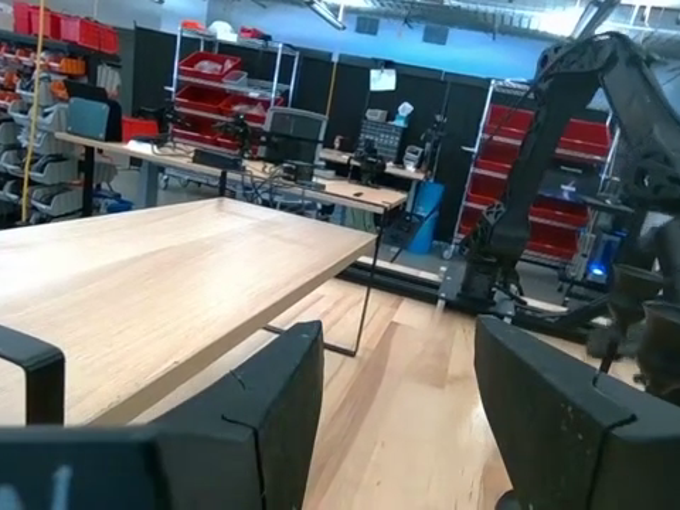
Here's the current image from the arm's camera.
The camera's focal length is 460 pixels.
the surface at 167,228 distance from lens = 381 millimetres
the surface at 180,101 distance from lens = 4739 millimetres
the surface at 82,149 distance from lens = 2702 millimetres
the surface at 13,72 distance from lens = 2513 millimetres
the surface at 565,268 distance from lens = 4048 millimetres
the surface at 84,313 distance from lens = 214 millimetres
